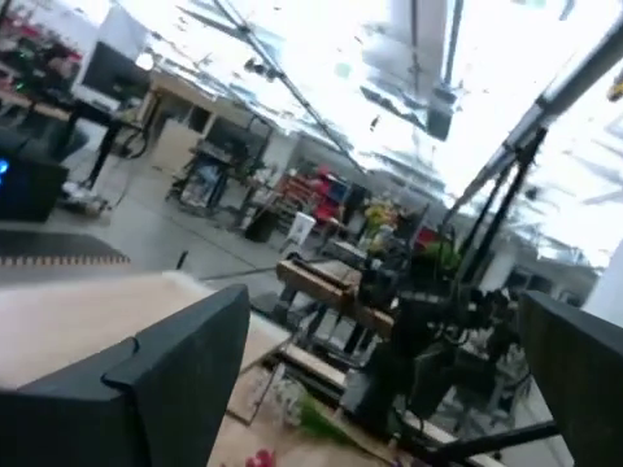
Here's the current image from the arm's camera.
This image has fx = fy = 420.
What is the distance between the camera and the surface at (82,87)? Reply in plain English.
From where the picture was taken, the surface at (82,87) is about 11.3 ft away.

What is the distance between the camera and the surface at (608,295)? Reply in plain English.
From where the picture was taken, the surface at (608,295) is about 11.0 ft away.

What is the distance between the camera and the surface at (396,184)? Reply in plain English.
From where the picture was taken, the surface at (396,184) is about 16.2 ft away.

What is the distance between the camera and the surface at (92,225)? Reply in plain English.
From where the picture was taken, the surface at (92,225) is about 12.4 ft away.

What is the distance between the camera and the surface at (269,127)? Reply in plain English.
From where the picture was taken, the surface at (269,127) is about 17.2 ft away.

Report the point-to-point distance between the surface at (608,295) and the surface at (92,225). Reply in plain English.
The surface at (608,295) and the surface at (92,225) sit about 14.7 ft from each other.

